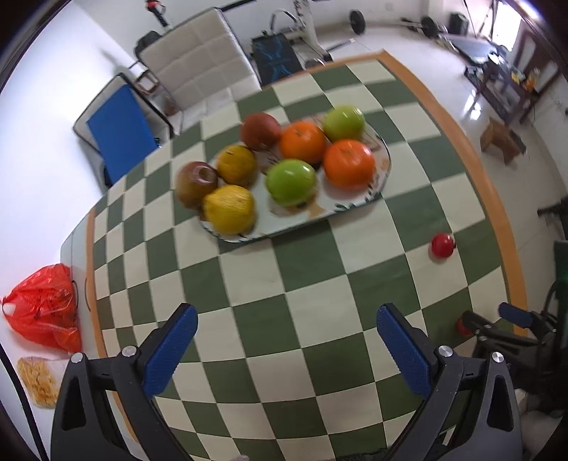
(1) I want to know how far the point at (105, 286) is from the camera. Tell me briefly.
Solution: 36.3 centimeters from the camera.
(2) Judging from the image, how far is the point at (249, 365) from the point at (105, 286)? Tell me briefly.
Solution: About 38.4 centimeters, straight-line.
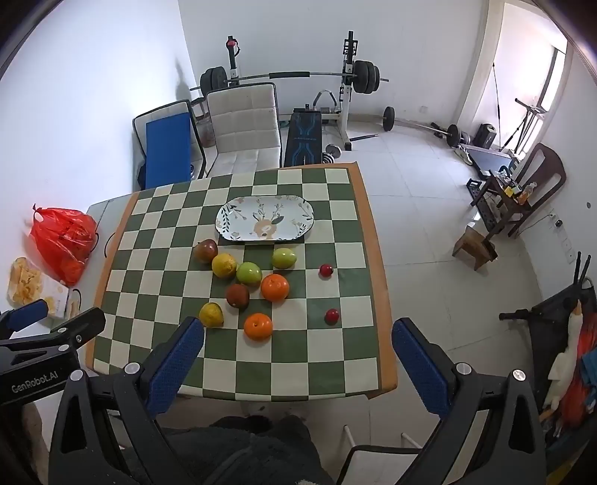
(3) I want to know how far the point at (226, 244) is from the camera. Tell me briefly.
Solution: 60.8 centimeters from the camera.
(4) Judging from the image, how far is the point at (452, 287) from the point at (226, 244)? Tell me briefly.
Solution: About 139.7 centimeters, straight-line.
